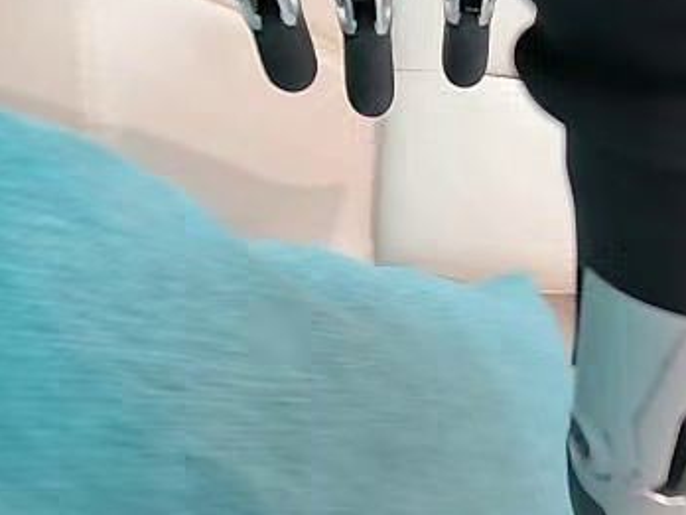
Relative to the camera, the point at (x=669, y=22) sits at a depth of 1.8 inches.
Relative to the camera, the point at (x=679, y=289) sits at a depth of 2.3 inches.
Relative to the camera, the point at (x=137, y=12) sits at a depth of 12.3 inches.
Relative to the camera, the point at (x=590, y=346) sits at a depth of 2.8 inches.
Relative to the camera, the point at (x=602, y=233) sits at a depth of 2.5 inches.
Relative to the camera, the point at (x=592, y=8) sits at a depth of 2.0 inches.
